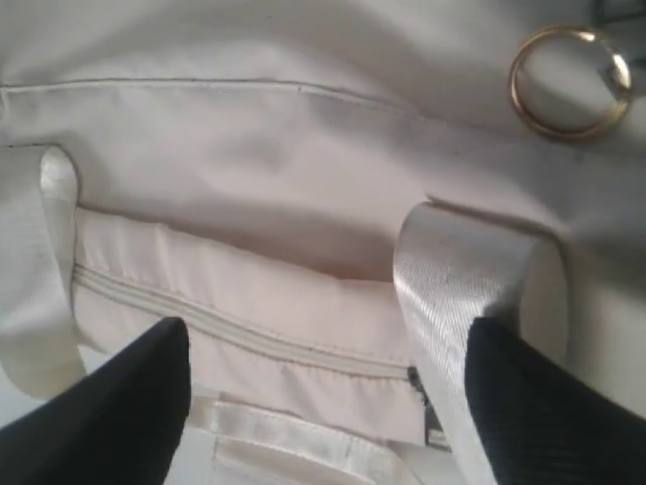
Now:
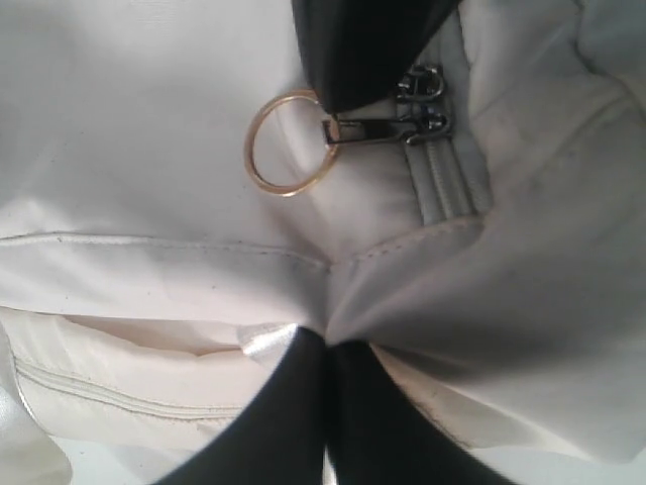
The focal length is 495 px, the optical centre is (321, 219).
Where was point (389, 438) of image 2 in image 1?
on the gripper
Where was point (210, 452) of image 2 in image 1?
on the gripper
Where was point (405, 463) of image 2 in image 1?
on the gripper
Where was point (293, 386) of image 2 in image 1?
on the gripper
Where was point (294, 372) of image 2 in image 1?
on the gripper
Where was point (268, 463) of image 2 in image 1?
on the gripper
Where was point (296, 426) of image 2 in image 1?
on the gripper
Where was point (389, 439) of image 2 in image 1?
on the gripper
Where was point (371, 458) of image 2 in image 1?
on the gripper
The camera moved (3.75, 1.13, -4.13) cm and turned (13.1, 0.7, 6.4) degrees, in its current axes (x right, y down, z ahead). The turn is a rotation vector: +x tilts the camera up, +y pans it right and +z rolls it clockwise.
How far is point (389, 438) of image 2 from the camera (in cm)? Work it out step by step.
Match in image 1: it moves with the camera, so can't triangulate
Estimated depth ≈ 7.0 cm
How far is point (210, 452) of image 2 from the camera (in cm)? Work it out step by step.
Match in image 1: it moves with the camera, so can't triangulate
Estimated depth ≈ 6.6 cm
